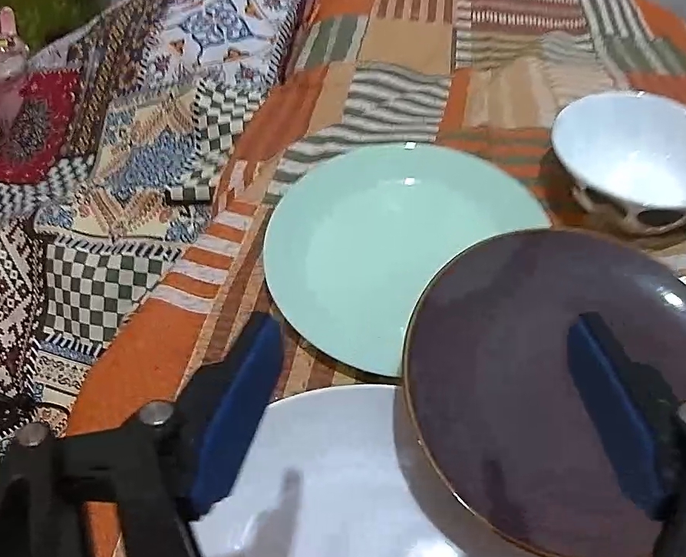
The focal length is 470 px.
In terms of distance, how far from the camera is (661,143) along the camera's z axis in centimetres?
31.0

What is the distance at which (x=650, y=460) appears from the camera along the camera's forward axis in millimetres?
63

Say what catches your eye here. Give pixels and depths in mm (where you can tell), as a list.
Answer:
- green plate [397,245]: 308 mm
- purple plate [565,390]
- white plate [397,544]: 194 mm

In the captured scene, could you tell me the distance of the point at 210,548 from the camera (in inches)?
7.53

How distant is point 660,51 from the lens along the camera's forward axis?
48.5 cm

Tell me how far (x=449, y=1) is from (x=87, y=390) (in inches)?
26.33

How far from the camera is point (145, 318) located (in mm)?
299

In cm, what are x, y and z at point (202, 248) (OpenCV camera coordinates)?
(-10.3, -1.8, 33.3)

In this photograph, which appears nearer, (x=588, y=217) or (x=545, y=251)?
(x=545, y=251)

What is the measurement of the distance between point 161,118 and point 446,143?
37.8 cm

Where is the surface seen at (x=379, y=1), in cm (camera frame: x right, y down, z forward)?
(4.2, -40.8, 61.4)

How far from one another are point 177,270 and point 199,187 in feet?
0.516

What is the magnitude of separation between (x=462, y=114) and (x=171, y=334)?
32.7cm

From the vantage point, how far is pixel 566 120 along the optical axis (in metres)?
0.314

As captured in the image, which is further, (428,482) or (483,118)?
(483,118)

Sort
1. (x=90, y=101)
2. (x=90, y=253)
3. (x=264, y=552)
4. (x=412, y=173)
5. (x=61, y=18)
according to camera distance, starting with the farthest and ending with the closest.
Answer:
(x=61, y=18) → (x=90, y=101) → (x=90, y=253) → (x=412, y=173) → (x=264, y=552)

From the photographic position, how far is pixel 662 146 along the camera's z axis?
12.20 inches

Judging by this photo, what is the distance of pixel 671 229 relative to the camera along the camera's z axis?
10.38 inches
